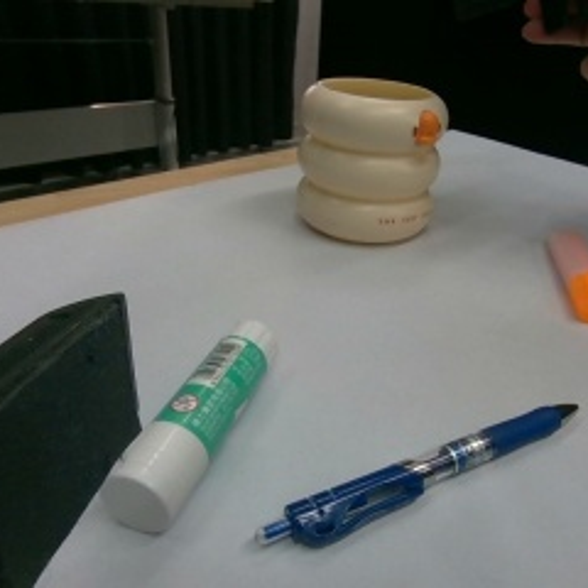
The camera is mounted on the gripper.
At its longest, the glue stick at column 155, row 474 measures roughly 95 millimetres.
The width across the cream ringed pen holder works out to 97 millimetres.
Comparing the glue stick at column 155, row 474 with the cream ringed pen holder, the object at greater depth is the cream ringed pen holder.
